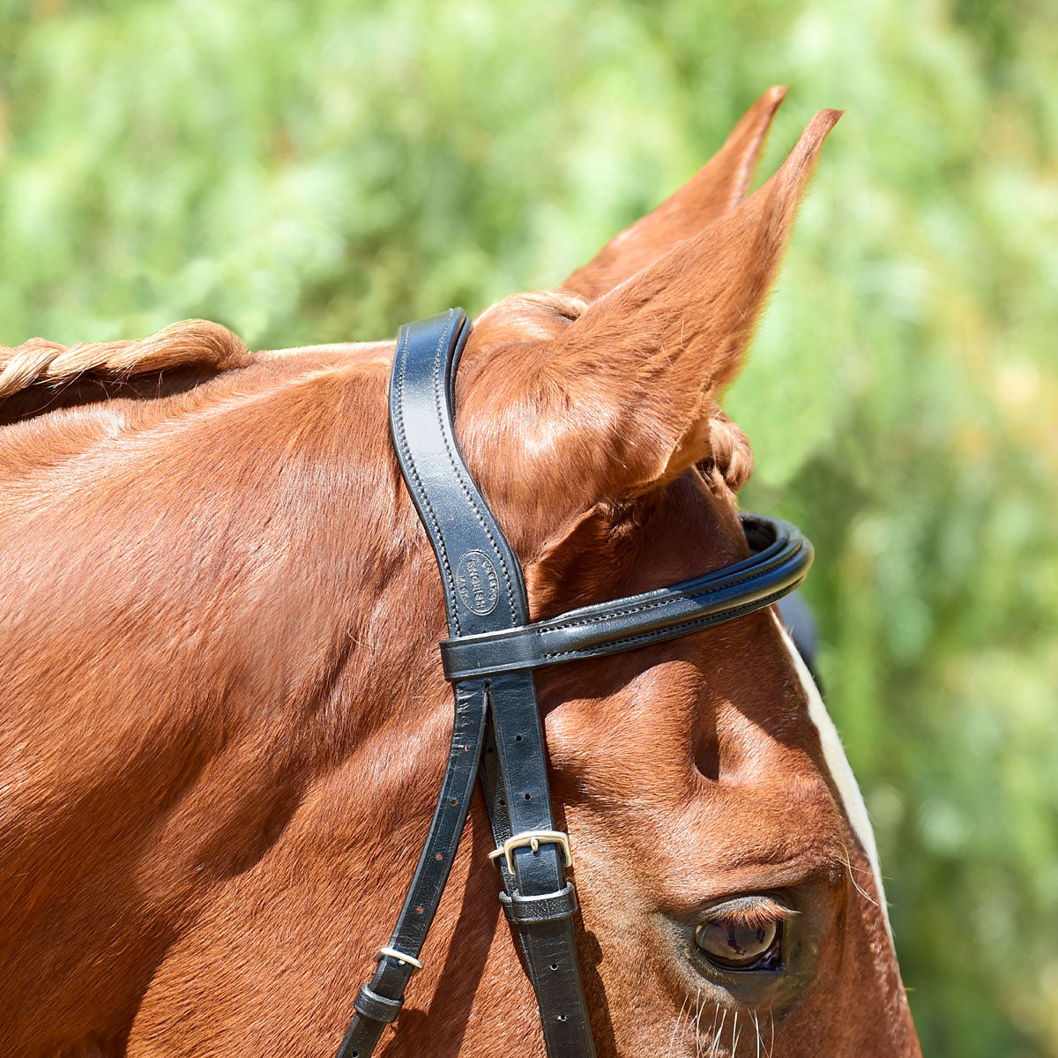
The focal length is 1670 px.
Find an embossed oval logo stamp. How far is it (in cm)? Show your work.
Location: (477, 582)
Edges: (470, 551), (483, 615)
Apparent size = sqrt((483 - 470)^2 + (615 - 551)^2) = 65 px
True size ≈ 2.6 cm
Distance = focal length * true size / apparent size = 1670 * 2.6 / 65 = 66.8 cm
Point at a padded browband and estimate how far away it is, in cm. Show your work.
Location: (644, 612)
Edges: (448, 675), (809, 557)
Apparent size = sqrt((809 - 448)^2 + (675 - 557)^2) = 380 px
True size ≈ 15.1 cm
Distance = focal length * true size / apparent size = 1670 * 15.1 / 380 = 66.4 cm
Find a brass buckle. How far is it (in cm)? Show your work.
Location: (532, 845)
Edges: (488, 853), (568, 840)
Apparent size = sqrt((568 - 488)^2 + (853 - 840)^2) = 81 px
True size ≈ 3.1 cm
Distance = focal length * true size / apparent size = 1670 * 3.1 / 81 = 63.9 cm
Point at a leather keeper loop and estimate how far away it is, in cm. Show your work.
Location: (540, 905)
Edges: (503, 910), (576, 901)
Apparent size = sqrt((576 - 503)^2 + (910 - 901)^2) = 74 px
True size ≈ 2.8 cm
Distance = focal length * true size / apparent size = 1670 * 2.8 / 74 = 63.2 cm
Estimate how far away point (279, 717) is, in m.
0.649
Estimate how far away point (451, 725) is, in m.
0.658
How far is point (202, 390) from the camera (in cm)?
72.2
